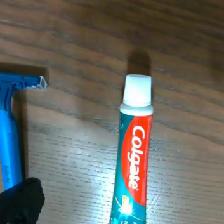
**how far sideways is the toothpaste near (x=135, y=152) from the tool tip
Reply in plain English.**
0.001m to the right to line up with the toothpaste near (x=135, y=152).

**How far should I advance the hand so its fingertips are level with the toothpaste near (x=135, y=152)? Tell me briefly.**
0.037m or so.

